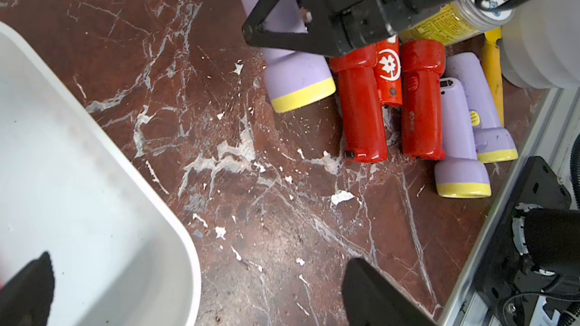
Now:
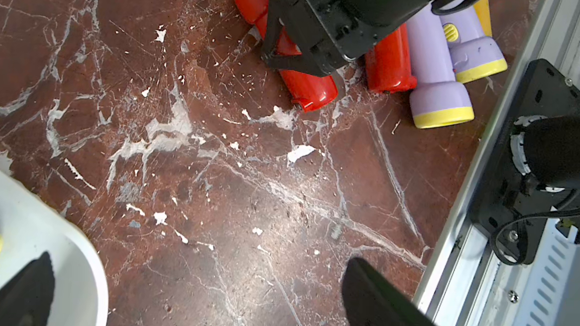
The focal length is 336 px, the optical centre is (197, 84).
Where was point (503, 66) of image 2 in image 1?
[514, 156]
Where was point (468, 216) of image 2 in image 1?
[473, 284]
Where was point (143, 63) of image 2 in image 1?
[221, 90]
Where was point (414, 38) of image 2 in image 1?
[447, 115]
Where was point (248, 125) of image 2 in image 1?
[301, 163]
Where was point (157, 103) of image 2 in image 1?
[229, 127]
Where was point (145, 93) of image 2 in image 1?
[219, 116]
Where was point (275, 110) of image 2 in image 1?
[324, 154]
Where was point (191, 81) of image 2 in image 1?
[259, 114]
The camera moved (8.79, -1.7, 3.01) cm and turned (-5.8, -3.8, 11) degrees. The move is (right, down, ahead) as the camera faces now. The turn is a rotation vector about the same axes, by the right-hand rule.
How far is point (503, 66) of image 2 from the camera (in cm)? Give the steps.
In image 1: (514, 156)
Lens distortion: small
Without the rotation = (514, 156) rotated by (5.8, 3.8, -11) degrees = (562, 58)
Parallax in x = 562 - 503 = 59 px
Pixels from centre = 562 - 197 = 365 px
Depth = (focal length * move right - pixels from centre * move ahead) / parallax = (336 * 8.79 - 365 * 3.01) / 59 = (2953.44 - 1098.65) / 59 = 1854.79 / 59 = 31.4 cm
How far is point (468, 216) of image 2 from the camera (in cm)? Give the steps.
In image 1: (473, 284)
Lens distortion: small, but non-square pixels can throw off triangulation
Depth: about 32.2 cm
